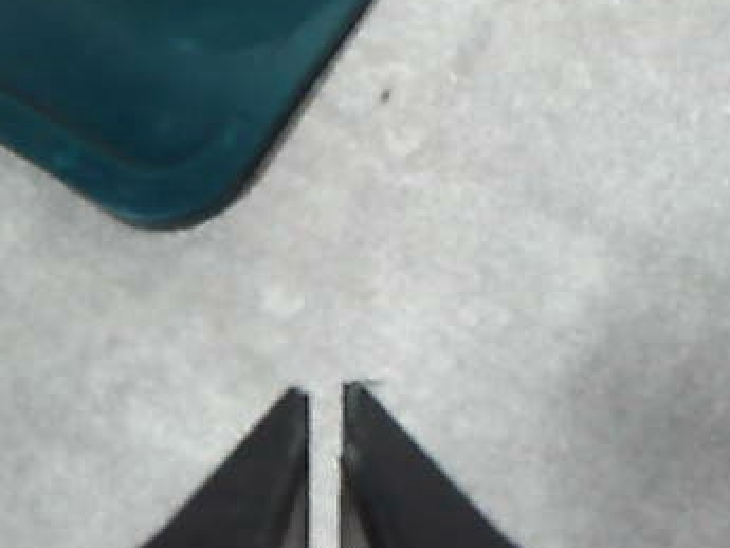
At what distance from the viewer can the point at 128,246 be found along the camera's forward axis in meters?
0.238

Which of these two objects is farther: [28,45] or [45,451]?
[28,45]

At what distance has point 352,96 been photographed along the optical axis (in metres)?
0.244

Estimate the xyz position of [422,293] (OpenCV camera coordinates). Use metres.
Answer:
(0.014, 0.004, 0.230)

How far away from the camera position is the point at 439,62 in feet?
0.801

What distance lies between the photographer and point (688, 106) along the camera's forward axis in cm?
23.6

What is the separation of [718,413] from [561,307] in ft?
0.130

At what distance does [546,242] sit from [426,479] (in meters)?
0.138

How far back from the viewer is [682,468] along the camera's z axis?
0.216 metres

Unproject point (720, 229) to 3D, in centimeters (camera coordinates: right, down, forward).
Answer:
(8.3, -1.1, 22.8)

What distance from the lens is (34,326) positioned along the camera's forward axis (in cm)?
23.5

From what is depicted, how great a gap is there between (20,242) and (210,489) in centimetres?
16.3

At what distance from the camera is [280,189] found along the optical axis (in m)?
0.239

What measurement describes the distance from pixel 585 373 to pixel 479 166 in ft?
0.181

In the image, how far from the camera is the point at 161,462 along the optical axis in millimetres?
225

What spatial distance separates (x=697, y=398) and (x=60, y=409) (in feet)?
0.480

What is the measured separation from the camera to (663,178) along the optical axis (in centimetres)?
23.2

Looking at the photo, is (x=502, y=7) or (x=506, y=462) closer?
(x=506, y=462)

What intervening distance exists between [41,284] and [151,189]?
3.7 centimetres

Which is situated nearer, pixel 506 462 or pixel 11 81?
pixel 506 462

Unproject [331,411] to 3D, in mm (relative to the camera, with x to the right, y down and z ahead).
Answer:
(-8, 32, 225)
